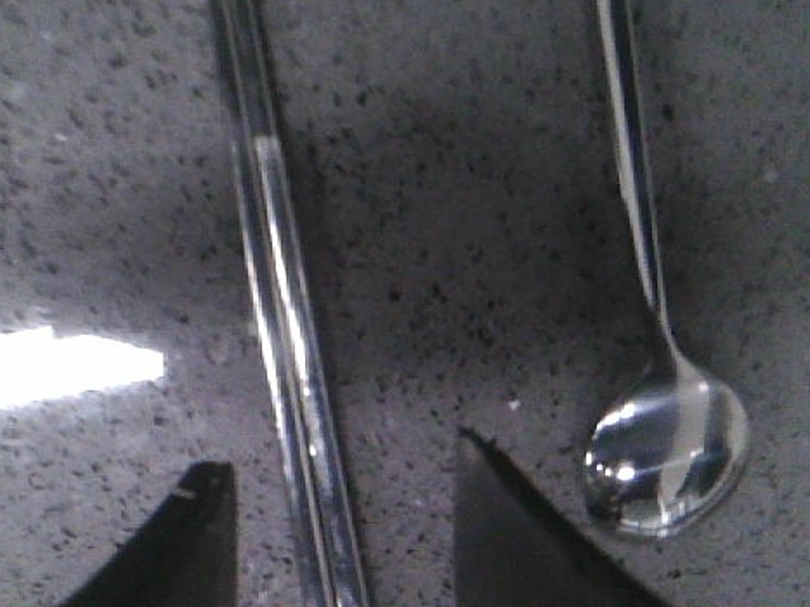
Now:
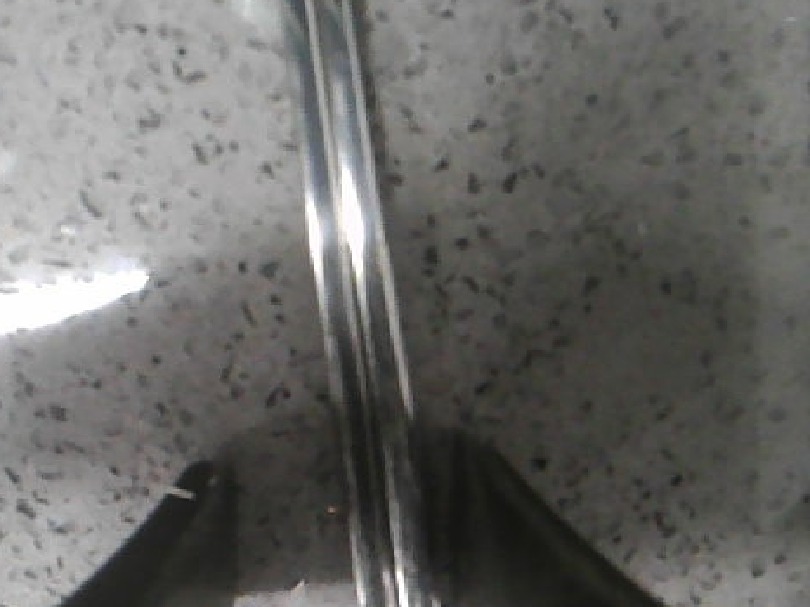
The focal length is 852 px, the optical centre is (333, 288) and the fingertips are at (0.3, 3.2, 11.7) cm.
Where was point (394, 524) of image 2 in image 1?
[292, 326]
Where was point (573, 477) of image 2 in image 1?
[418, 305]
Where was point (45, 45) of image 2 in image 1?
[47, 13]
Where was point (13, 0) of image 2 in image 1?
out of view
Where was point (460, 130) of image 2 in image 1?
[326, 64]
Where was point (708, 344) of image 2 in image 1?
[503, 206]
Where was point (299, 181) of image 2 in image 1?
[218, 99]
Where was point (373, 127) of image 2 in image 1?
[267, 62]
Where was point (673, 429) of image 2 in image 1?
[485, 267]
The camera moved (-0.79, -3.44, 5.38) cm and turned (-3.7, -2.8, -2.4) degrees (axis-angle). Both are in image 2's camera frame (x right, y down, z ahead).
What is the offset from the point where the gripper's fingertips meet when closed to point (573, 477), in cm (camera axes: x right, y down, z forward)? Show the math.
In image 1: (418, 305)
Lens distortion: small
Without the rotation = (418, 305) rotated by (3.7, 2.8, 2.4) degrees = (461, 254)
Disparity in y = 254 − 477 = -223 px
Pixels from centre = 254 − 288 = -34 px
Depth = (focal length × move down − pixels from centre × move ahead) / disparity = (852 × (-3.44) − (-34) × 5.38) / (-223) = (-2930.88 − (-182.92)) / (-223) = -2747.96 / (-223) = 12.3 cm
Right of the camera = (x − centre x) × depth / focal length = (573 − 333) × 12.3 / 852 = 3.5 cm
Down from the camera = (y − centre y) × depth / focal length = (477 − 288) × 12.3 / 852 = 2.7 cm
Offset = (right, down, depth) − fingertips = (3.5, 2.7, 12.3) − (0.3, 3.2, 11.7) = (3.2, -0.5, 0.6) cm
Between the fingers? maybe
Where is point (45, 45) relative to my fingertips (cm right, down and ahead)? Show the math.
In image 1: (47, 13)
Lens distortion: small
Without the rotation = (47, 13) rotated by (3.7, 2.8, 2.4) degrees = (99, -56)
Disparity in y = -56 − 45 = -101 px
Pixels from centre = -56 − 288 = -344 px
Depth = (focal length × move down − pixels from centre × move ahead) / disparity = (852 × (-3.44) − (-344) × 5.38) / (-101) = (-2930.88 − (-1850.72)) / (-101) = -1080.16 / (-101) = 10.7 cm
Right of the camera = (x − centre x) × depth / focal length = (45 − 333) × 10.7 / 852 = -3.6 cm
Down from the camera = (y − centre y) × depth / focal length = (45 − 288) × 10.7 / 852 = -3.1 cm
Offset = (right, down, depth) − fingertips = (-3.6, -3.1, 10.7) − (0.3, 3.2, 11.7) = (-3.9, -6.3, -1.0) cm
Between the fingers? no
